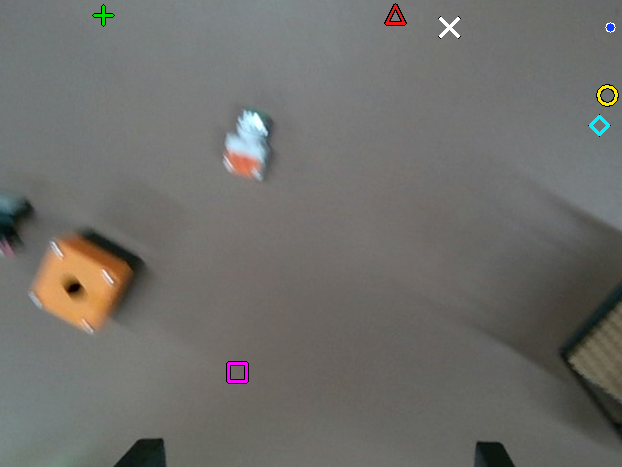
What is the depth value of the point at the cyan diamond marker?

The camera sees the point at the cyan diamond marker at a depth of 52.0 cm.

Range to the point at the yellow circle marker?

Seen from the camera, the point at the yellow circle marker lies at a depth of 51.2 cm.

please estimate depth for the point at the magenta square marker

Judging by eye, the point at the magenta square marker is 63.9 cm from the camera.

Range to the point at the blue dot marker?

The point at the blue dot marker is at a depth of 49.8 cm.

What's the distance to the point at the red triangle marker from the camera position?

The camera is separated from the point at the red triangle marker by 52.0 cm.

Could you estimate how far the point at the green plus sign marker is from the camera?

The range from the camera to the point at the green plus sign marker is 55.5 cm.

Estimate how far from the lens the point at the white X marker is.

The camera sees the point at the white X marker at a depth of 51.7 cm.

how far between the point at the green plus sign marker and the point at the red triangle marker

The segment joining the point at the green plus sign marker and the point at the red triangle marker has a length of 29.1 cm.

